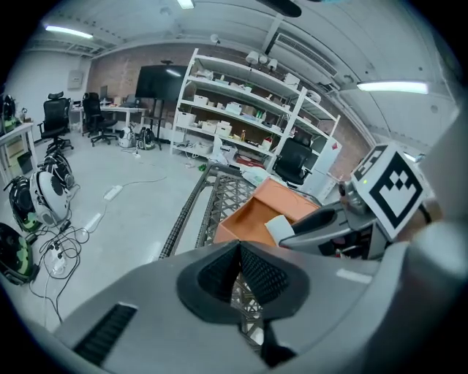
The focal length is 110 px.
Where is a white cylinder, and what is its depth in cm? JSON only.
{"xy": [279, 226], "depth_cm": 15.8}
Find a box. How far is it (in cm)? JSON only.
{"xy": [256, 215], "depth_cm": 25.6}
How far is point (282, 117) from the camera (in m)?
2.093
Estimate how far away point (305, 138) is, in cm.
172.3
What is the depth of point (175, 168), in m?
1.580
